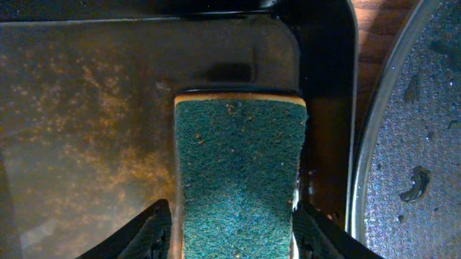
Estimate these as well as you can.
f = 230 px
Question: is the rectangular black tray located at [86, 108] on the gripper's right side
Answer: no

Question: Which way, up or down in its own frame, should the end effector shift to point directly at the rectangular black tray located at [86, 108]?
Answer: up

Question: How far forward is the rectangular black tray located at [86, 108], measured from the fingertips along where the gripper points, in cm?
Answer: approximately 3.4 centimeters

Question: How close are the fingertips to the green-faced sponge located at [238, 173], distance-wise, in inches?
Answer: approximately 0.7 inches

